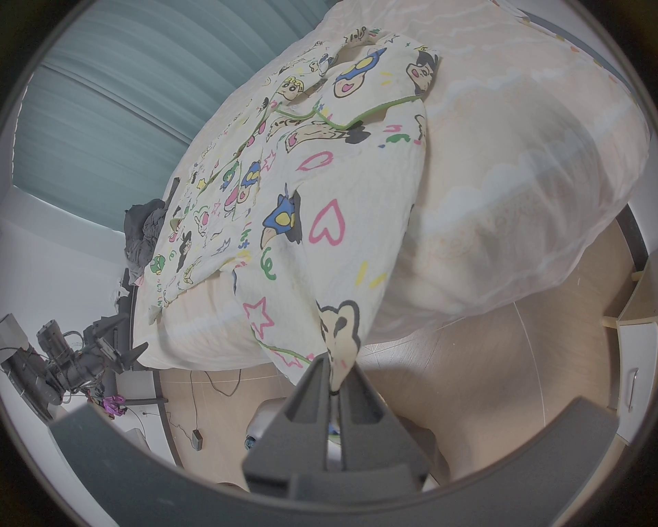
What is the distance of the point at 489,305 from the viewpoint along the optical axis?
0.10 meters

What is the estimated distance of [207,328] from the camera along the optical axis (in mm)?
177

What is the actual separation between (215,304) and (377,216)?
177mm

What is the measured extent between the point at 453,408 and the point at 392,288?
1.632 feet

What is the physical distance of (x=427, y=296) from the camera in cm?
9.8

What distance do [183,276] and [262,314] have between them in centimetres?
19.2

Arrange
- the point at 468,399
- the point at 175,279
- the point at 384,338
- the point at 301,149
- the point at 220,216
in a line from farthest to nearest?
1. the point at 468,399
2. the point at 175,279
3. the point at 220,216
4. the point at 384,338
5. the point at 301,149

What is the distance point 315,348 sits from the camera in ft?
0.29

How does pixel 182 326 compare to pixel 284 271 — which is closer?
pixel 284 271

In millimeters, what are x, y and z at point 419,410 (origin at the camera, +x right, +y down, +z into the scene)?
(240, 386, 352)

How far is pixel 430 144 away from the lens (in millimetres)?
86

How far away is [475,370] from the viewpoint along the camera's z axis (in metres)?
0.32

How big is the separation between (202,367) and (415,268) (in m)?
0.43

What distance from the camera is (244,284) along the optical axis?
4.74 inches

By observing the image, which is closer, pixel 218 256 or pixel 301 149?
pixel 301 149

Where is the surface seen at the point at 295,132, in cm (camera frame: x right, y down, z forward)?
(-2.5, -9.8, 11.4)

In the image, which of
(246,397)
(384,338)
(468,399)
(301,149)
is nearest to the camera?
(301,149)

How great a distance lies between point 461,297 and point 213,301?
0.22 metres

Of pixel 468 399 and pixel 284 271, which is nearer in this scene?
pixel 284 271

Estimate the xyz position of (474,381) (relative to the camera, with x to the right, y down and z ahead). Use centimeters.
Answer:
(36.5, 29.4, 31.0)

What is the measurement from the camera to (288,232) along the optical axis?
0.11m

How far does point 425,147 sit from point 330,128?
68 mm

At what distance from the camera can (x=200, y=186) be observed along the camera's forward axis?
0.959 feet
